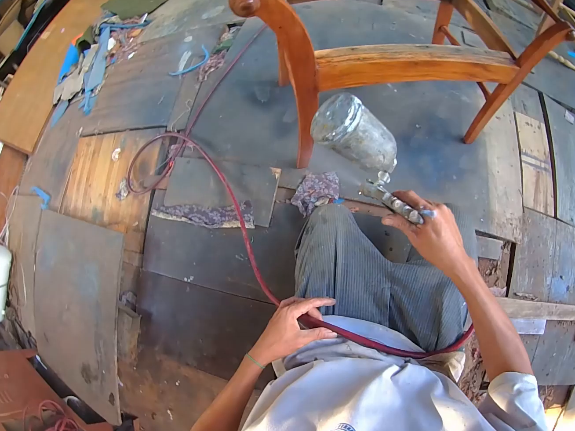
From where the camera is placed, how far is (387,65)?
15.60 inches

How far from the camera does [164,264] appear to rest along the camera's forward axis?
857 mm

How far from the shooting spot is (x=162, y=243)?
2.851 ft

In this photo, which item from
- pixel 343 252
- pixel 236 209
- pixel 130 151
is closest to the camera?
pixel 343 252

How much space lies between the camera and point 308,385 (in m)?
0.307

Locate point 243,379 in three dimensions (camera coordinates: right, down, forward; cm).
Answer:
(-7.1, 25.3, 36.0)

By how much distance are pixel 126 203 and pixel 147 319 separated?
46.6 centimetres

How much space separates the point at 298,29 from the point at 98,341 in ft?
3.913

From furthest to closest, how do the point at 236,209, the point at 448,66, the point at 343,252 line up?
the point at 236,209
the point at 343,252
the point at 448,66

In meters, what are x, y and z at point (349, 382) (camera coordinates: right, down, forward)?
(0.084, 0.228, 0.311)

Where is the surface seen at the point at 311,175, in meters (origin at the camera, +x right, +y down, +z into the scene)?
(0.069, -0.115, 0.766)

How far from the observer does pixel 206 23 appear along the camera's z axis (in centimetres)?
118.0

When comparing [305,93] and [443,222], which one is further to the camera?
[305,93]

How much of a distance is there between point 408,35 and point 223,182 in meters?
0.986

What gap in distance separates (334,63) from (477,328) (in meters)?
0.467

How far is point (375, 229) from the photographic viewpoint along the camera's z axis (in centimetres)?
71.3

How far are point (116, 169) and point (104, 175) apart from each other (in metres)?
0.092

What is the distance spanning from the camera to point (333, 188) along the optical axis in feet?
2.456

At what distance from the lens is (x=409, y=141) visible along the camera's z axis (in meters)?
0.768

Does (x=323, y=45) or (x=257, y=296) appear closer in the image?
(x=257, y=296)

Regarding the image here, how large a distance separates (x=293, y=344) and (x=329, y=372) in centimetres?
8.1

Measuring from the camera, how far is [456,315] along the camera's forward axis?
390mm

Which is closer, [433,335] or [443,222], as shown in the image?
[443,222]
